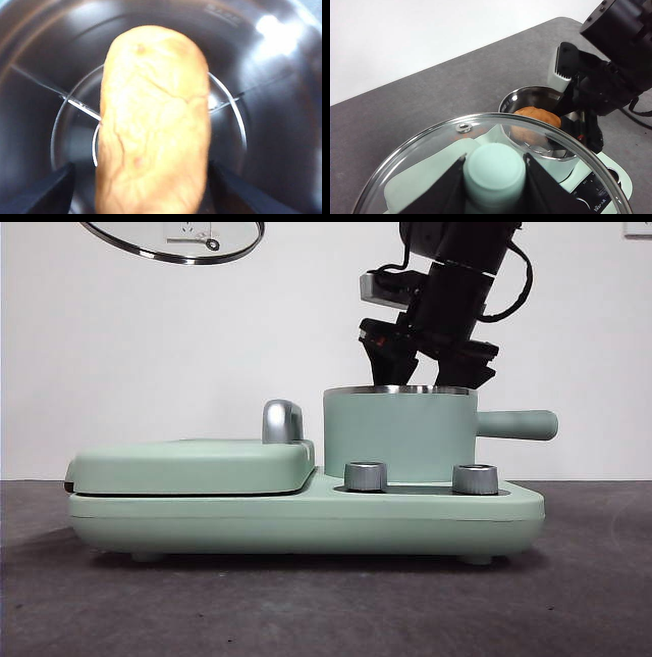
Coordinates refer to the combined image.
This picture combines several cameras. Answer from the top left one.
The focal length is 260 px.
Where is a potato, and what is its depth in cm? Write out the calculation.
Location: (151, 129)
Opposite edges: (99, 128), (210, 135)
Apparent size = sqrt((210 - 99)^2 + (135 - 128)^2) = 111 px
True size: about 4.5 cm
Distance = focal length * true size / apparent size = 260 * 4.5 / 111 = 10.5 cm
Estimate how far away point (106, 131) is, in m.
0.10
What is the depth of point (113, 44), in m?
0.11
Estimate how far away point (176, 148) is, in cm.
9.9
